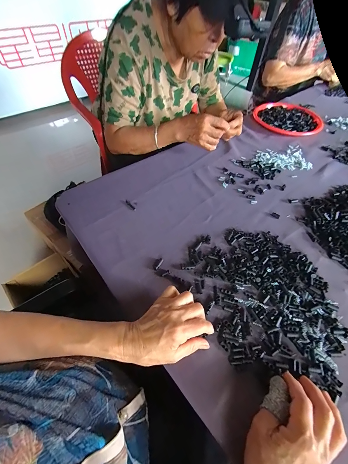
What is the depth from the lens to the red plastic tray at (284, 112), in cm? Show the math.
Edge pixels: (252, 114), (324, 126)
Physical span across the view ~ 25.6 cm
Apparent span = sqrt((324 - 252)**2 + (126 - 114)**2) = 73 px
Focal length ~ 220 px
Depth = focal length * physical span / apparent span = 220 * 25.6 / 73 = 77.2 cm
